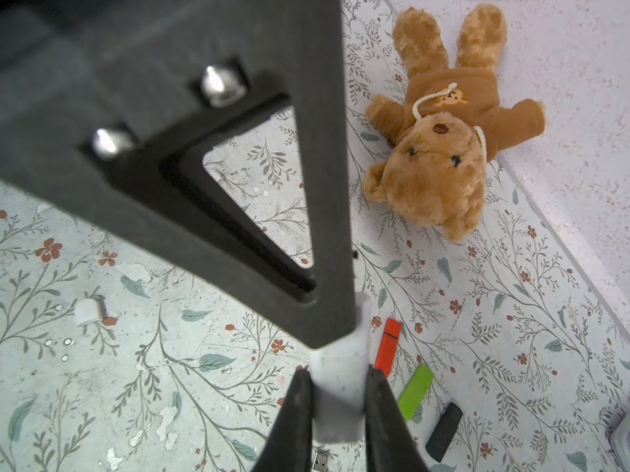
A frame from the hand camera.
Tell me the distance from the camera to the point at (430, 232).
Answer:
around 356 mm
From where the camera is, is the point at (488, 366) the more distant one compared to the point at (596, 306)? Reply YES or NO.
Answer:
NO
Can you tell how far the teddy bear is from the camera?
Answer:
around 277 mm
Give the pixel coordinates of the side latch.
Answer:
not in frame
